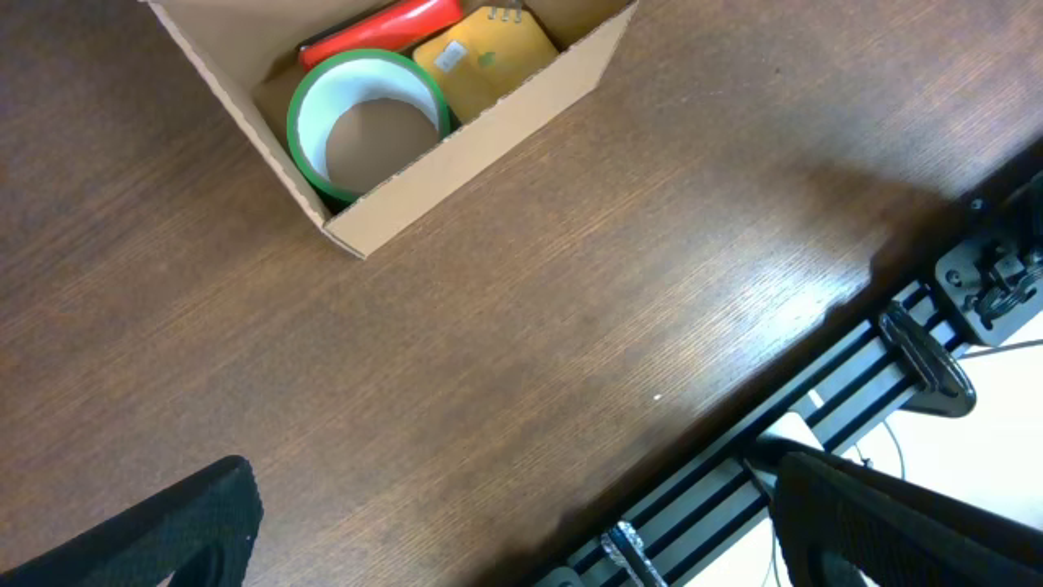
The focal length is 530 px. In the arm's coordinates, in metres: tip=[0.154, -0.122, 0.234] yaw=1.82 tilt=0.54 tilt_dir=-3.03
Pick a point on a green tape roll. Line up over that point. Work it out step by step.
Green tape roll: at (367, 74)
Going straight down, the gripper lands at: (488, 374)
Error right in the image ≈ -0.075 m
Error up in the image ≈ 0.179 m
Image right, in the arm's axes = (cos(yaw), sin(yaw)) = (cos(1.82), sin(1.82)) = (-0.247, 0.969)
Image up, in the arm's axes = (-sin(yaw), cos(yaw)) = (-0.969, -0.247)
Move = error right · image right + error up · image up = -0.075 · (-0.247, 0.969) + 0.179 · (-0.969, -0.247) = (-0.155, -0.117) m
New position = tip + move = (0.154, -0.122) + (-0.155, -0.117) = (-0.001, -0.239) m
Distance to move = √((-0.155)² + (-0.117)²) = 0.194 m
Lined up before moving (within 0.02 m)? 0.194 ≥ 0.02, so no
